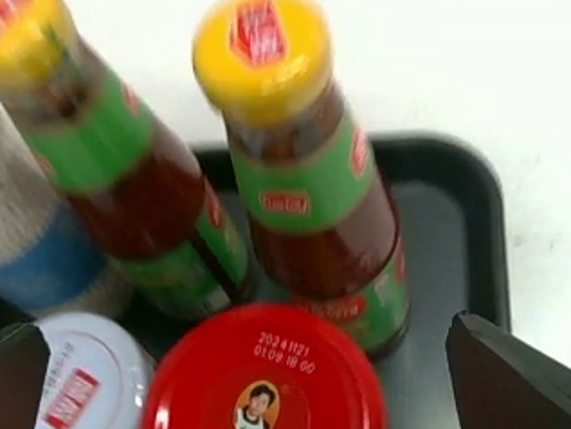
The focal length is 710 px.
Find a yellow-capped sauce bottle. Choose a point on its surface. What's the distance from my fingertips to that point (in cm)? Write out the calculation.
Where the fingertips would meet: at (244, 338), depth ≈ 14.9 cm
Yellow-capped sauce bottle: at (323, 213), depth ≈ 20.6 cm
Forward = object depth − fingertip depth = 20.6 − 14.9 = 5.7 cm
Right of the fingertips ≈ 2.1 cm
Down from the fingertips ≈ -2.9 cm
Straight-line distance = √(forward² + right² + down²) = √(5.7² + 2.1² + (-2.9)²) = 6.7 cm
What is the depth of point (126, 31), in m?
0.443
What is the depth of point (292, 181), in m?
0.193
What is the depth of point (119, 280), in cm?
34.2
